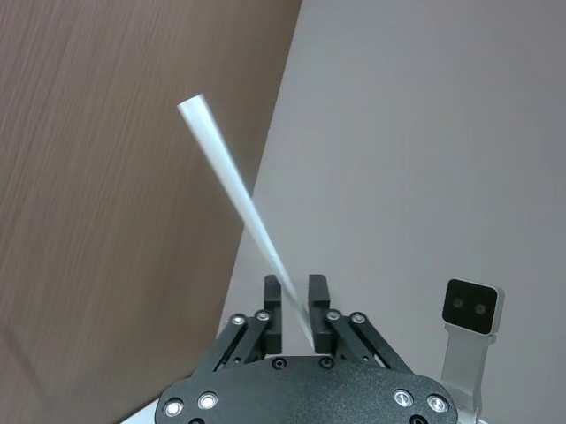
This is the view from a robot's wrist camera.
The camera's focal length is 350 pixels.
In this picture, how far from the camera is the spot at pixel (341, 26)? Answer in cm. 83.6
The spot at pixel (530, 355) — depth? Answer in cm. 65.6
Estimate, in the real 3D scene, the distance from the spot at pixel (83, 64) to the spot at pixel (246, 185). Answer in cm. 49.1
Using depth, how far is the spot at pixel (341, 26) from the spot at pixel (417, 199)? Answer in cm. 45.5
